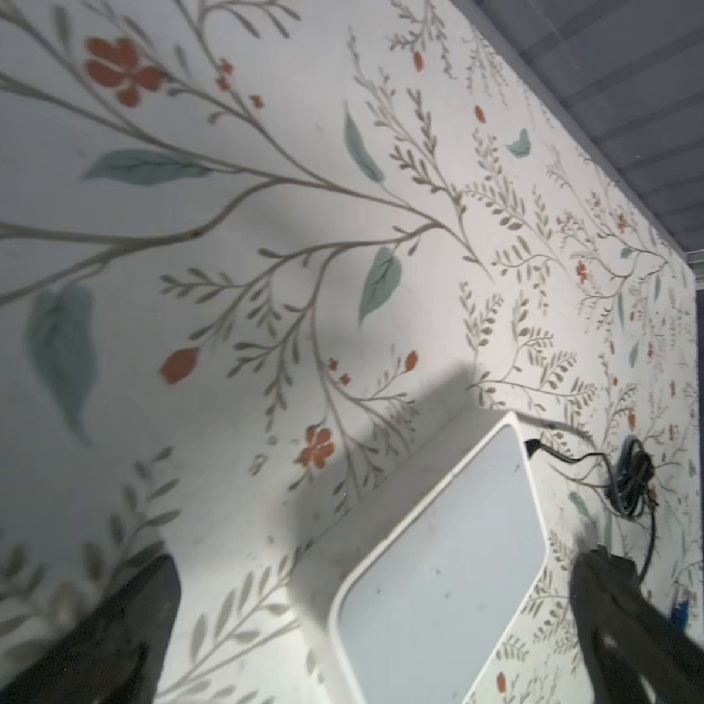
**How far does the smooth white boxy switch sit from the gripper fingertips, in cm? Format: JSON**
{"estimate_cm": 3.6}

